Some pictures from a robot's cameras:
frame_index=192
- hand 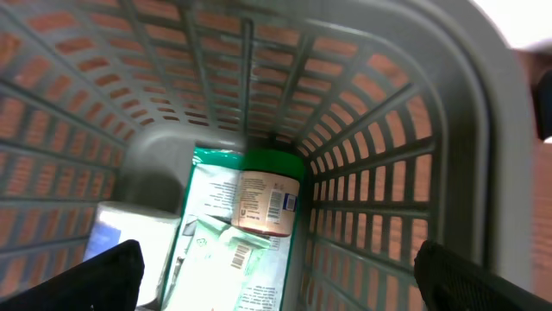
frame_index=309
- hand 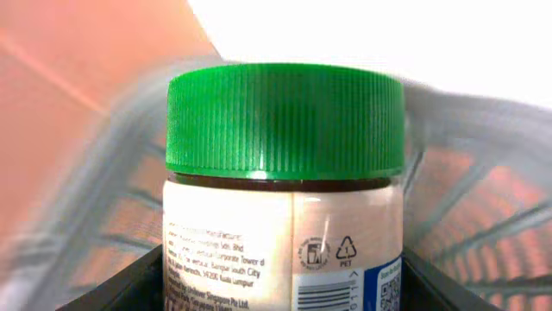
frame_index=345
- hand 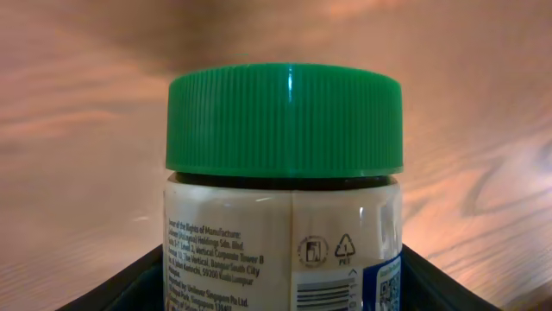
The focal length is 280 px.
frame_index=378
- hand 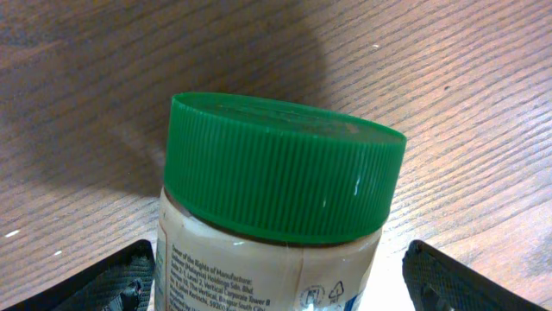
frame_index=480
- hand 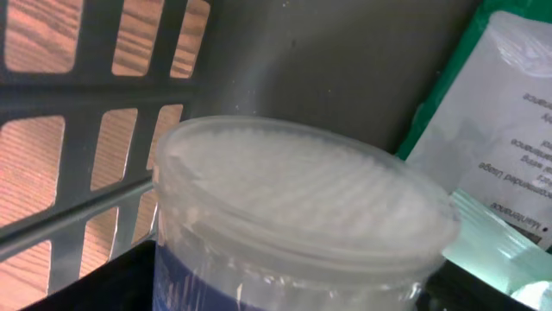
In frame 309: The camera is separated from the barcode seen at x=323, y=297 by 2.4 inches.
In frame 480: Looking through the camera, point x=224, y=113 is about 4.7 inches away.
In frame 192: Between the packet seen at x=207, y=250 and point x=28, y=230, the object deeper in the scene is the packet seen at x=207, y=250.
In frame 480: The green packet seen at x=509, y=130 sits 3.5 inches from the camera.
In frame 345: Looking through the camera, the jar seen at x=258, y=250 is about 2.3 inches away.
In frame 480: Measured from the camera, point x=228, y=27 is 4.1 inches away.
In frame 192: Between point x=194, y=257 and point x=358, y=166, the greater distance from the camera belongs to point x=194, y=257.
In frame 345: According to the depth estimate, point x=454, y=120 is 10.2 inches from the camera.
